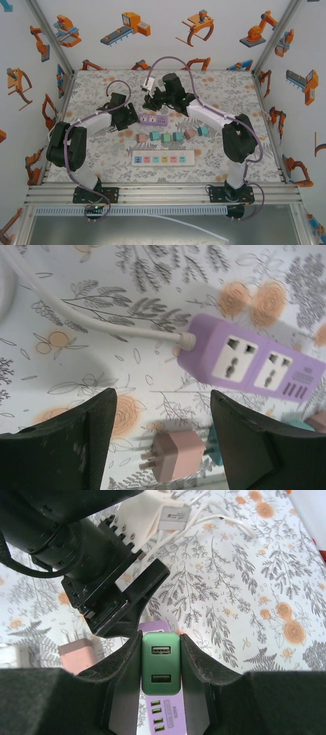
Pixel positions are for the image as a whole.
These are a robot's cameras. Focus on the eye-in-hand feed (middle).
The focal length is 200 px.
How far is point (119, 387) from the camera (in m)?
0.162
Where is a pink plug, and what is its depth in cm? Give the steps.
Position in the image: (175, 454)
Endpoints: (168, 433), (176, 478)
Size in the image = √((176 - 168)² + (478 - 433)²) = 46 px
Real size ≈ 4.5 cm
Depth = focal length × real size / size in the image = 200 × 4.5 / 46 = 19.6 cm
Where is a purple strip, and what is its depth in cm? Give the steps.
Position in the image: (255, 363)
Endpoints: (241, 391), (262, 336)
Size in the image = √((262 - 241)² + (391 - 336)²) = 59 px
Real size ≈ 4.8 cm
Depth = focal length × real size / size in the image = 200 × 4.8 / 59 = 16.3 cm
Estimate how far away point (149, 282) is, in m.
0.138
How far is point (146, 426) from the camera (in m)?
0.190
